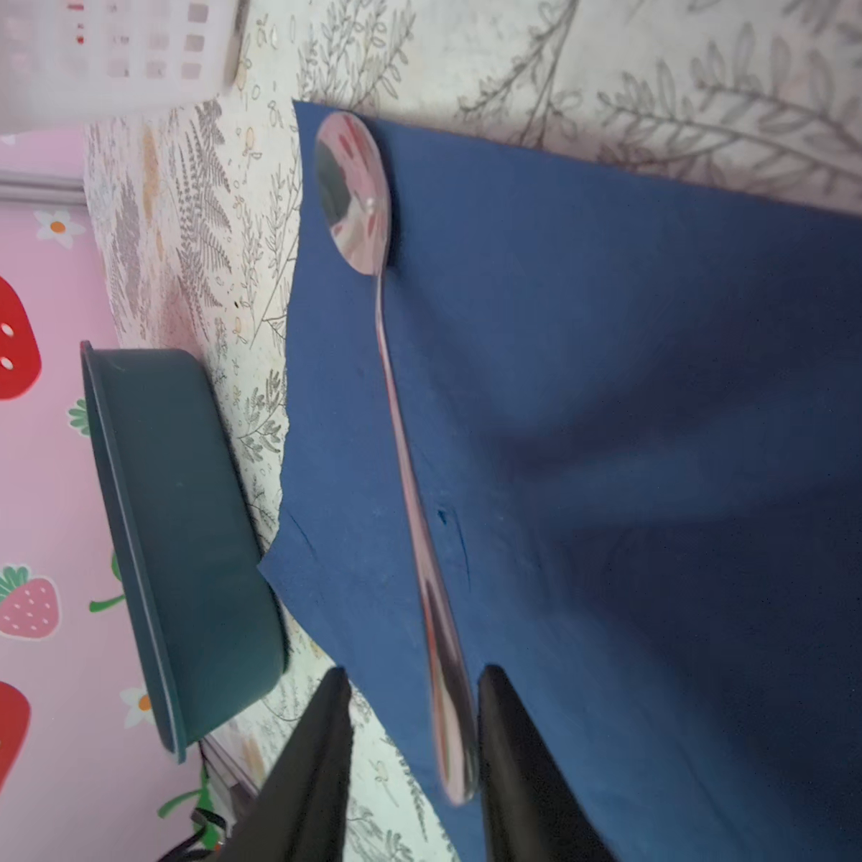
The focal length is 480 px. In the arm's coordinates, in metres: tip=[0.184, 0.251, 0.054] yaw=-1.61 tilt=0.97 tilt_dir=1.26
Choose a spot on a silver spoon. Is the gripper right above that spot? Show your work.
Silver spoon: pixel (398, 419)
Where the gripper would land: (542, 618)
Offset right in the picture ≈ -0.046 m
Offset up in the picture ≈ 0.039 m
Picture right, in the arm's axes = (cos(yaw), sin(yaw)) = (cos(-1.61), sin(-1.61)) = (-0.039, -0.999)
Picture up, in the arm's axes = (-sin(yaw), cos(yaw)) = (0.999, -0.039)
Move = offset right × picture right + offset up × picture up = -0.046 × (-0.039, -0.999) + 0.039 × (0.999, -0.039) = (0.041, 0.044) m
Goal = tip + move = (0.184, 0.251) + (0.041, 0.044) = (0.225, 0.295) m
Length of the move = √(0.041² + 0.044²) = 0.060 m
Lined up (within 0.02 m)? 0.060 ≥ 0.02, so no
